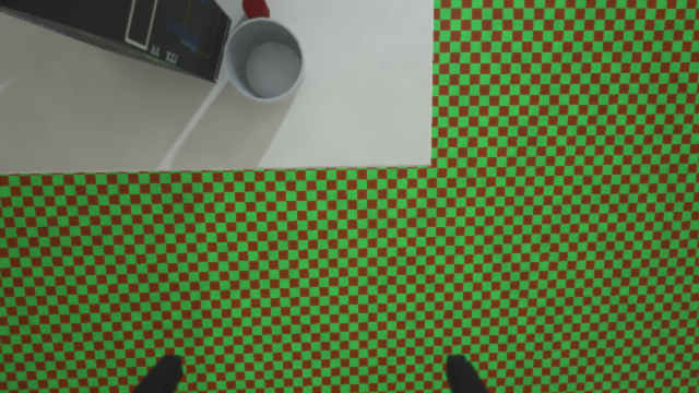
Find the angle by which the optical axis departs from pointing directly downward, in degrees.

9°

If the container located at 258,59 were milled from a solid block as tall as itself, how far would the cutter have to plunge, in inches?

2.2 in

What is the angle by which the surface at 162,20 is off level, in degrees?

90°

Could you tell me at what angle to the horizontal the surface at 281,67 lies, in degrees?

0°

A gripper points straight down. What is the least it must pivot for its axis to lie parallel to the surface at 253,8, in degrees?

90°

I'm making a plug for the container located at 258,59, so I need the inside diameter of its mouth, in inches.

2.1 in

